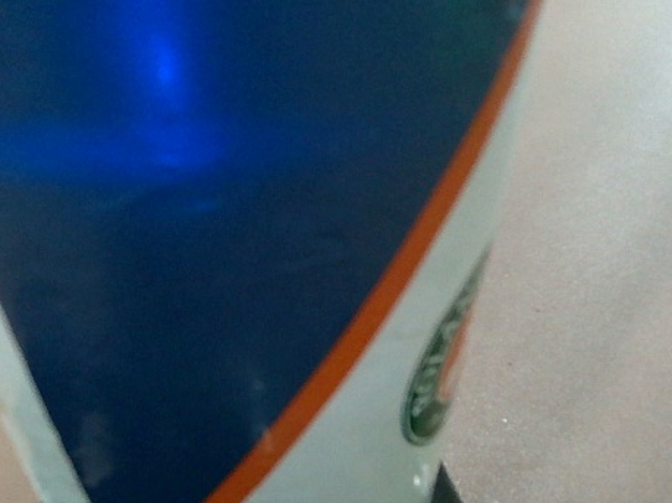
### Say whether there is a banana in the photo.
No, there is no banana in view.

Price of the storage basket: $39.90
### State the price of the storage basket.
$39.90

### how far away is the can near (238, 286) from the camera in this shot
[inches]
3.4

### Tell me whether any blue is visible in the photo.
Yes, it is

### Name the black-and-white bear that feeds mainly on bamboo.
Giant panda

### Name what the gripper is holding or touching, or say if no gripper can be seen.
No gripper visible

